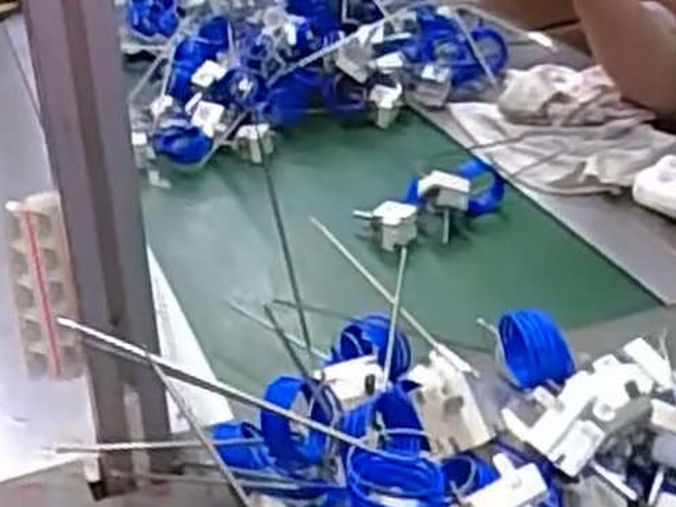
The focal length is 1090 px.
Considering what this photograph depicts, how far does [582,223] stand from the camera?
0.93 meters

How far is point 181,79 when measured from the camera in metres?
1.14

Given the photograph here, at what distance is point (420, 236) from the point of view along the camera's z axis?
3.026ft

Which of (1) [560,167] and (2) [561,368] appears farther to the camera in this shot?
(1) [560,167]

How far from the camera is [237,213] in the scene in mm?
1027

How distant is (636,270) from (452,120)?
0.33m

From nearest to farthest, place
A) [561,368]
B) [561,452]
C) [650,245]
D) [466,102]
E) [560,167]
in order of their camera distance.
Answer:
[561,452] → [561,368] → [650,245] → [560,167] → [466,102]

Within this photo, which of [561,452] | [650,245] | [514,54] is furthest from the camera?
[514,54]

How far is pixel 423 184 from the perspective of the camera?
915 mm

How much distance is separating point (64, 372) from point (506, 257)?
424mm

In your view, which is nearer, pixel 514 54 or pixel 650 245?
pixel 650 245

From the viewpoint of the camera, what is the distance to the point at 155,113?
1126 mm

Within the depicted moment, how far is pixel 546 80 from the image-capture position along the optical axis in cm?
108.8

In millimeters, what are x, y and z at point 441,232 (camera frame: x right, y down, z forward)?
(87, -17, 917)

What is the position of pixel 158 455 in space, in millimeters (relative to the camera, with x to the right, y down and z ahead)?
(-101, 113, 617)

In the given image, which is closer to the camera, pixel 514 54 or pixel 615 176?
pixel 615 176

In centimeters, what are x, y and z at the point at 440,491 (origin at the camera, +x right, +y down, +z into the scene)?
(4.5, 10.4, 48.0)

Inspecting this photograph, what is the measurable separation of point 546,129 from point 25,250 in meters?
0.62

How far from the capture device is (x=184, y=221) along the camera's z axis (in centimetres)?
103.0

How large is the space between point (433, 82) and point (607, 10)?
0.19m

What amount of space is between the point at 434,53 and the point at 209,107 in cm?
24.8

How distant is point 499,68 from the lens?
3.889 feet
